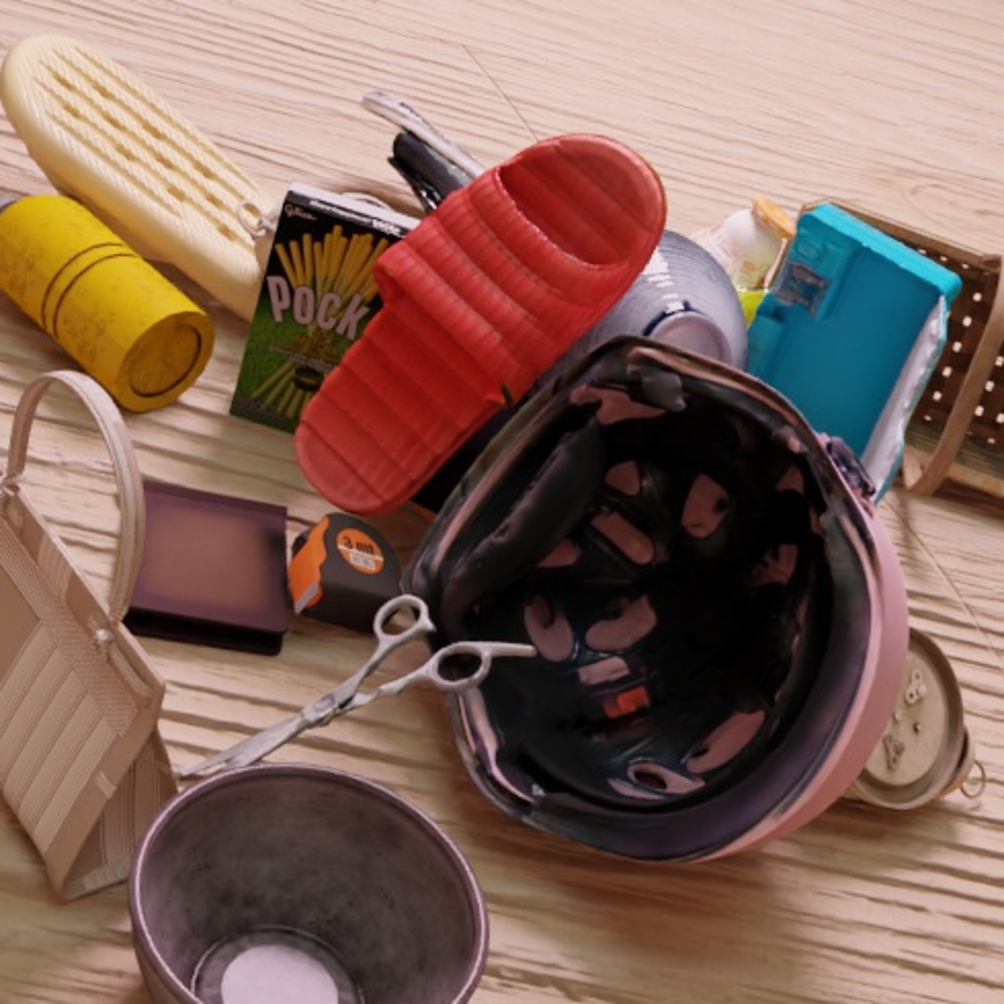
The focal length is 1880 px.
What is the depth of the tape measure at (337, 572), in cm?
97.5
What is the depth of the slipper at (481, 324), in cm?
95.9
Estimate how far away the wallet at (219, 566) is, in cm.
97.6
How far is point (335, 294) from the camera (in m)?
1.058
